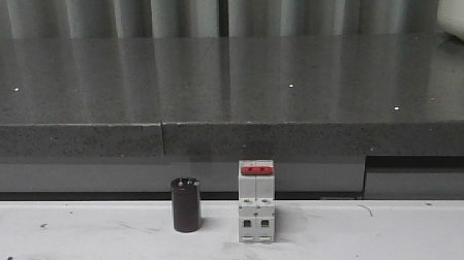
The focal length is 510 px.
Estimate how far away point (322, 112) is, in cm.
58.7
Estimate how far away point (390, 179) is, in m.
0.58
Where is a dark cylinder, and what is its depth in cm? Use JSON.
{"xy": [186, 206], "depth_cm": 51.7}
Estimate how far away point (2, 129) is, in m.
0.57
